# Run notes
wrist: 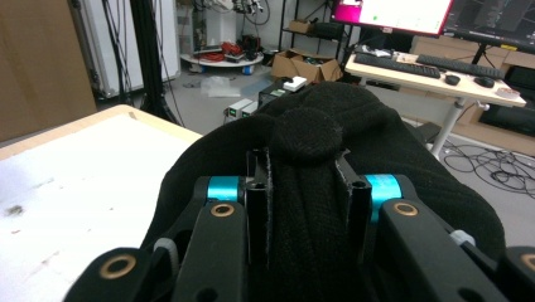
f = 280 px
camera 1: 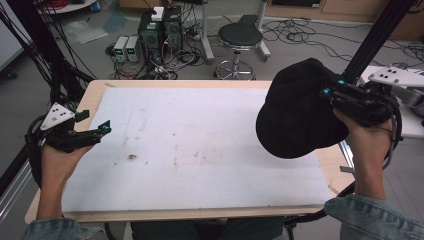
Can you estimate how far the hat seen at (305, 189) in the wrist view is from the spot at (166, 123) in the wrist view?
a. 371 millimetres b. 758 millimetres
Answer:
b
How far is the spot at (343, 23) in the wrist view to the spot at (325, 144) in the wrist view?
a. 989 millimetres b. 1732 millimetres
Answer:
b
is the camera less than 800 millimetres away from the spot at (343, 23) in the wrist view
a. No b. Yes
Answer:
a
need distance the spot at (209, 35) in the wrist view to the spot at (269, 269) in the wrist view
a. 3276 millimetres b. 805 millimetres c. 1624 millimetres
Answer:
a
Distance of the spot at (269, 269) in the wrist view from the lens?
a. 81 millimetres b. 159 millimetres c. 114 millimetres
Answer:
a
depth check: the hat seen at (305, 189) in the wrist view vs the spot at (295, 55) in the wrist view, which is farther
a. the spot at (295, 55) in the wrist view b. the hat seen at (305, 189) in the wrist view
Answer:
a
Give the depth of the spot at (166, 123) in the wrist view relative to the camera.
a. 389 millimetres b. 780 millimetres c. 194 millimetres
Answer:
b
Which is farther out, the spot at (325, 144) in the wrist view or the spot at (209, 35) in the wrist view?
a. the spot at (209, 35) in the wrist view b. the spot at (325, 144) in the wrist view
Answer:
a
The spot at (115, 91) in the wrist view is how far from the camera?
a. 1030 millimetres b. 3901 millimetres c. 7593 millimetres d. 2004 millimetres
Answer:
d
